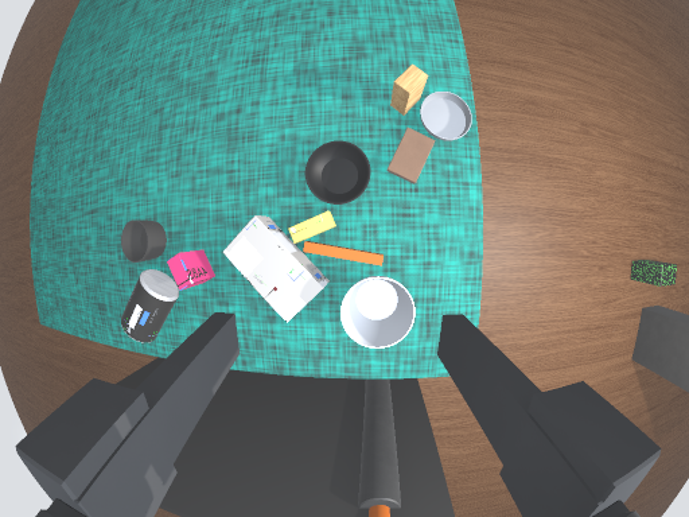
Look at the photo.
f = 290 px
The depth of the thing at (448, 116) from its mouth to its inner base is 0.6 inches.
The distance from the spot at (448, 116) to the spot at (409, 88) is 3.8 inches.
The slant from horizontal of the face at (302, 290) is 0 deg.
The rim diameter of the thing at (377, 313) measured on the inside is 3.3 inches.
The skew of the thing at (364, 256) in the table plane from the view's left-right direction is 10 deg.
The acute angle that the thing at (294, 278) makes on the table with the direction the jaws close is 45 deg.
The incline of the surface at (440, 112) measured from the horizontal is 0 deg.
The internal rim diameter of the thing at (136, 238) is 2.6 inches.
